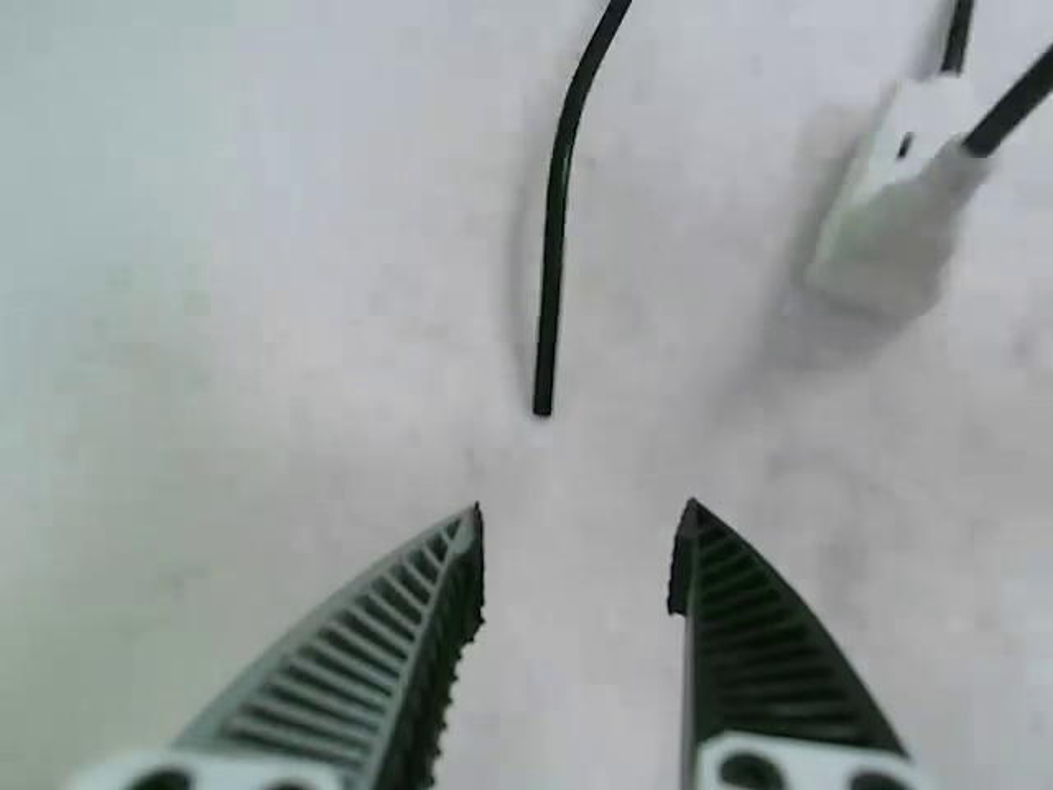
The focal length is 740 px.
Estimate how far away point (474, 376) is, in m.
0.193
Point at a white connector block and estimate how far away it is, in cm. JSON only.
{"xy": [890, 231], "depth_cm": 15.3}
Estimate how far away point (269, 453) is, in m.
0.197
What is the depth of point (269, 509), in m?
0.195
